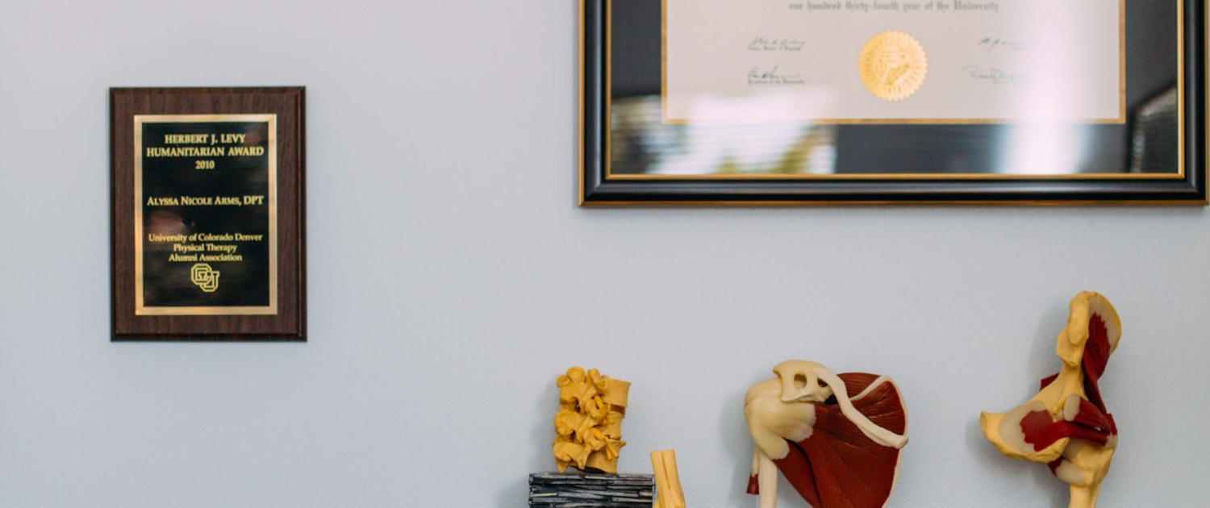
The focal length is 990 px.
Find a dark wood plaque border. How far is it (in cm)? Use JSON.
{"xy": [285, 213], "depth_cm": 87.8}
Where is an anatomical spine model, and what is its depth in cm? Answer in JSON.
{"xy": [590, 421], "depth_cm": 81.5}
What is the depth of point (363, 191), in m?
0.89
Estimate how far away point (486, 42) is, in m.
0.89
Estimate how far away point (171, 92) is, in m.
0.89
